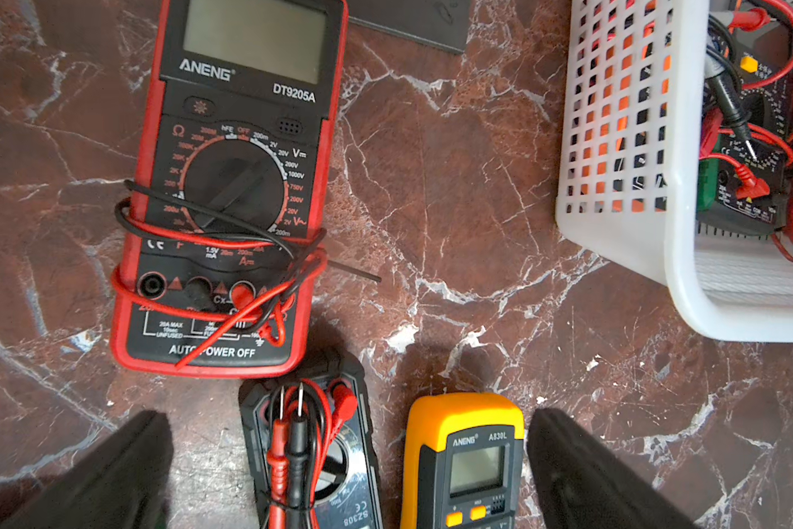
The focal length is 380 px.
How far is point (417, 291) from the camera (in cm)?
23.8
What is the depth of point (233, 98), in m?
0.173
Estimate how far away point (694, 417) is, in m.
0.313
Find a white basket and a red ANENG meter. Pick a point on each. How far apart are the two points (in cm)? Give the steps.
White basket: pixel (608, 175), depth ≈ 20.6 cm
Red ANENG meter: pixel (222, 263), depth ≈ 17.0 cm
Difference across the image ≈ 20.5 cm
Depth difference = 20.6 - 17.0 = 3.6 cm
Straight-line distance = sqrt(difference across the image^2 + depth difference^2) = sqrt(20.5^2 + 3.6^2) = 20.8 cm
